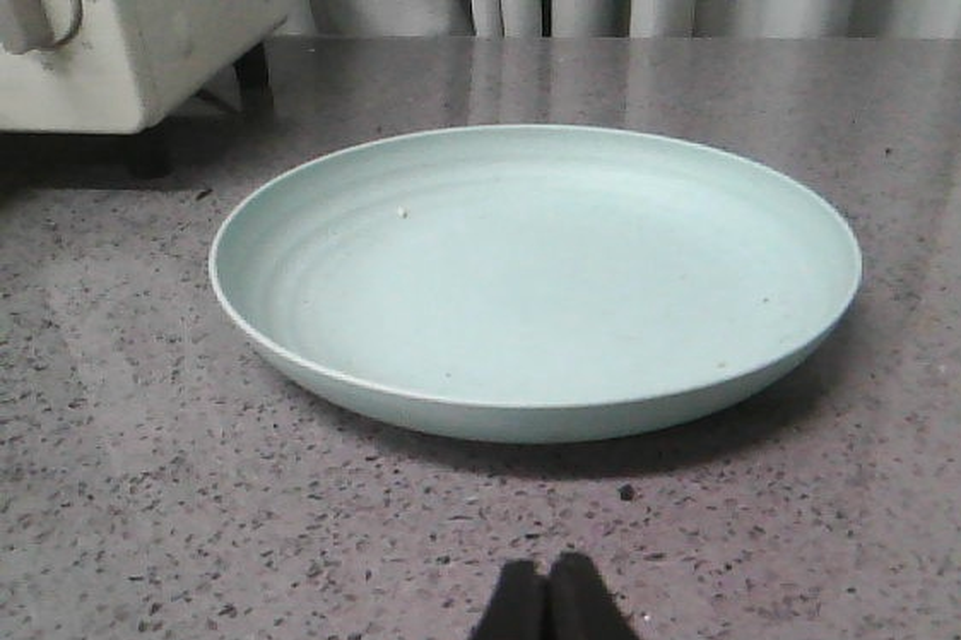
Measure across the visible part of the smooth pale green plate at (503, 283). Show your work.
Actual span ≈ 18.5 cm
Edge pixels: (214, 284), (857, 284)
Span in pixels = 857 - 214 = 643 px
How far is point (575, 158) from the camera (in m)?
0.356
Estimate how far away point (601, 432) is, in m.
0.203
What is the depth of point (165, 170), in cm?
37.4
